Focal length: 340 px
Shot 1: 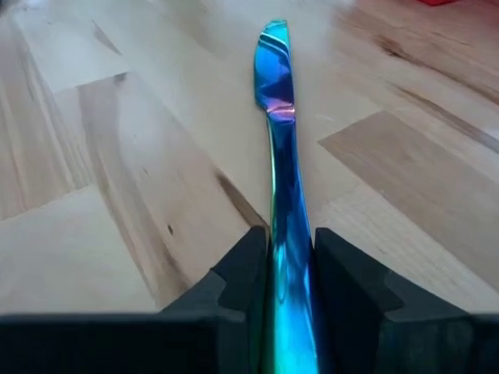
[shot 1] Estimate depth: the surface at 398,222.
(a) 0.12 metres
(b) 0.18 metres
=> a
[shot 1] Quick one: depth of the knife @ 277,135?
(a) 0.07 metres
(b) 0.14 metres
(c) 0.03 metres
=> b
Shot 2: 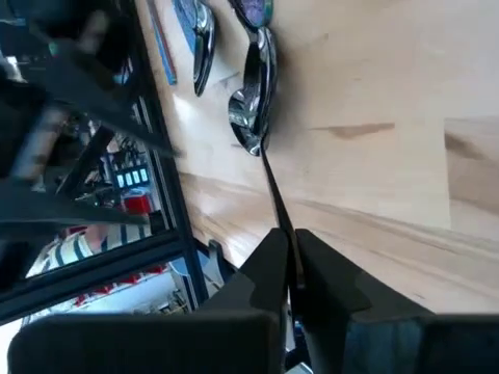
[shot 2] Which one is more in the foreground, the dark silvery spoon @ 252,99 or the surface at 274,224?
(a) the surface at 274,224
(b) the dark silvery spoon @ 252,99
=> b
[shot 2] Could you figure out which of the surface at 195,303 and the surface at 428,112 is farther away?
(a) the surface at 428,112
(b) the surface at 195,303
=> b
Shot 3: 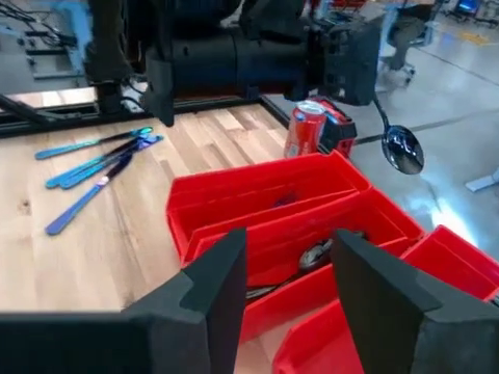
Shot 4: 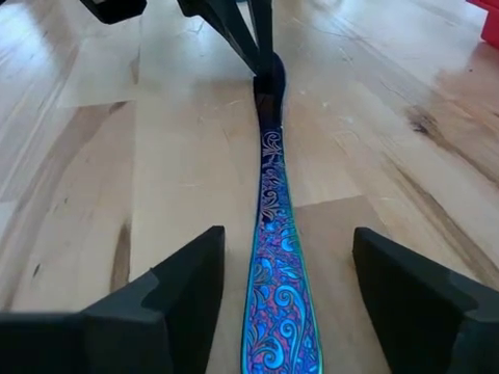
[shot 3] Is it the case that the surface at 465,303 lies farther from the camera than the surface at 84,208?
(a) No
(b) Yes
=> a
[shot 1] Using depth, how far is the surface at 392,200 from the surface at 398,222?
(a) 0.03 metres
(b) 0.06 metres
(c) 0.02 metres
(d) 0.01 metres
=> d
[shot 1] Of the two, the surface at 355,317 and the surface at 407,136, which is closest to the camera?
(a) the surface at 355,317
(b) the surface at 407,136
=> a
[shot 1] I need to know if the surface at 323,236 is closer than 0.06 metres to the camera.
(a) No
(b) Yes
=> a
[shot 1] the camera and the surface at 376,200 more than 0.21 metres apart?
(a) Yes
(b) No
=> b
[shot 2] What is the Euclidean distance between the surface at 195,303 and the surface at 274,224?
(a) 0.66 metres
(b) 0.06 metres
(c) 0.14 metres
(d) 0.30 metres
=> d
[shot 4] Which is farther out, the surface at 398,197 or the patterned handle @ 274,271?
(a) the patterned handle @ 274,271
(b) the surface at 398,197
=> b
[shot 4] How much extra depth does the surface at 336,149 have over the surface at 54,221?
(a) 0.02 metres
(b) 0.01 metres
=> a
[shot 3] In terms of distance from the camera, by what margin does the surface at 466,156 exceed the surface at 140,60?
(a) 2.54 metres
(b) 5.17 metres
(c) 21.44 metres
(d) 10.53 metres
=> a
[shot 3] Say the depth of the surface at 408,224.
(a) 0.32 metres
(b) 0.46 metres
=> b
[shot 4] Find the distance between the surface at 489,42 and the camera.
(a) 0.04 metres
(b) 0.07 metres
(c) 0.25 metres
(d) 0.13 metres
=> c
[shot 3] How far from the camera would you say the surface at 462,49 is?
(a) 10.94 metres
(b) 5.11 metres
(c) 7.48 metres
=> b
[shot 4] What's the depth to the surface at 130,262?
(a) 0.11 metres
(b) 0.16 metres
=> a
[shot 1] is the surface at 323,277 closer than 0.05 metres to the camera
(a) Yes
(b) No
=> b
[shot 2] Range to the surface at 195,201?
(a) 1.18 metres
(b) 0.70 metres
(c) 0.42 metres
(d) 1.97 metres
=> c
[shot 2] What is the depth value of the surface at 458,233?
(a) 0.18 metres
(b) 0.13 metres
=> b
